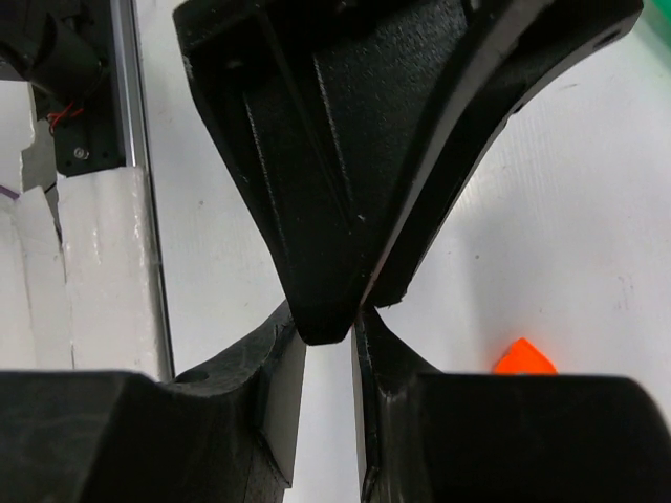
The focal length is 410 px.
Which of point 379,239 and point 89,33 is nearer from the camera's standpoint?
point 379,239

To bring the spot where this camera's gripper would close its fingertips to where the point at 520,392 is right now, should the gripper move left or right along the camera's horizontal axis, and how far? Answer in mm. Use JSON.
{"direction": "right", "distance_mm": 19}

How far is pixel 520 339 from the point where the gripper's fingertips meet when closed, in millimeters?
226

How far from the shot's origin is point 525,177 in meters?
0.339

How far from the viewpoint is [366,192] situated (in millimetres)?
93

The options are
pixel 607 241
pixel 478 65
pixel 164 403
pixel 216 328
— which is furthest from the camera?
pixel 216 328

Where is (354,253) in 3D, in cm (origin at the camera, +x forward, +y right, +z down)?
(9.8, 0.3, 0.1)

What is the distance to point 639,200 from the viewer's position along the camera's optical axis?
32.3 cm

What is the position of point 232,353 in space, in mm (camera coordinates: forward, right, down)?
(88, -24, 22)

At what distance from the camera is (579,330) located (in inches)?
12.65

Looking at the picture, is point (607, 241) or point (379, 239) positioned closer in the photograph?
point (379, 239)

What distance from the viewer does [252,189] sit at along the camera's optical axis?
101 mm

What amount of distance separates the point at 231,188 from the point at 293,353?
317 mm

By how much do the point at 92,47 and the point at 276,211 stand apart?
0.420 m

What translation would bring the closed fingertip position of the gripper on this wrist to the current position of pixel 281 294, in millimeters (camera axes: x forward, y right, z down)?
(215, -50, 22)

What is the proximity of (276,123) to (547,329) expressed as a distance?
0.304 m

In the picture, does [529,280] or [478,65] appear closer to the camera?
[478,65]

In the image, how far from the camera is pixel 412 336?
0.342 metres

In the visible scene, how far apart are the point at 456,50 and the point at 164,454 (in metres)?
0.077

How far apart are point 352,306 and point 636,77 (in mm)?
363

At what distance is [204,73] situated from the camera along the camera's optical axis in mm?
94

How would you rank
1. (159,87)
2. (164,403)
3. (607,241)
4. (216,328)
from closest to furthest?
(164,403), (607,241), (216,328), (159,87)

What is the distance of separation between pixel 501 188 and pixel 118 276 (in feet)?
1.164

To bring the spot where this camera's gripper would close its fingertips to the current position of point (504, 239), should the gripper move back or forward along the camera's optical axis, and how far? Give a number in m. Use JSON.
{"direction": "forward", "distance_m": 0.188}

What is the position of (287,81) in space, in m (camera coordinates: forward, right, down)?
(0.089, -0.012, -0.036)

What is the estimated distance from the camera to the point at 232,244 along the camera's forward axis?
0.376m

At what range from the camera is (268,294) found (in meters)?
0.366
